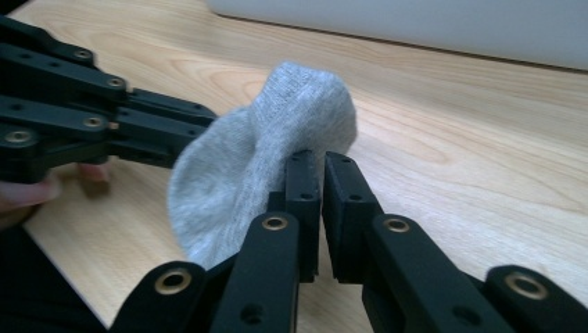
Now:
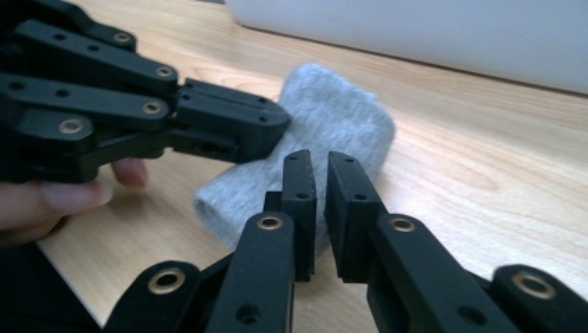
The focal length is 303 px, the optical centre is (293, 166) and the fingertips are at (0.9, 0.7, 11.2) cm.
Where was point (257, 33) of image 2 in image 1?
[232, 22]
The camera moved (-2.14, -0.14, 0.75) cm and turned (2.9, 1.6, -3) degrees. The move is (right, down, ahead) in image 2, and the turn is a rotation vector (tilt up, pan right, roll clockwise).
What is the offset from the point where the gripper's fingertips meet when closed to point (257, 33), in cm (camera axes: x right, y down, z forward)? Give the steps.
Same point in image 1: (232, 22)
Lens distortion: small
Without the rotation = (232, 22) rotated by (-2.9, -1.6, 3) degrees = (232, 36)
Shift in x = 232 - 257 = -25 px
Pixels from centre = 232 - 293 = -61 px
Depth = (focal length * move right - pixels from centre * move ahead) / shift = (303 * (-2.14) - (-61) * 0.75) / (-25) = (-648.42 - (-45.75)) / (-25) = -602.67 / (-25) = 24.1 cm
Right of the camera = (x - centre x) * depth / focal length = (257 - 293) * 24.1 / 303 = -2.9 cm
Down from the camera = (y - centre y) * depth / focal length = (33 - 166) * 24.1 / 303 = -10.6 cm
Offset = (right, down, depth) - fingertips = (-2.9, -10.6, 24.1) - (0.9, 0.7, 11.2) = (-3.8, -11.3, 12.9) cm
Between the fingers? no
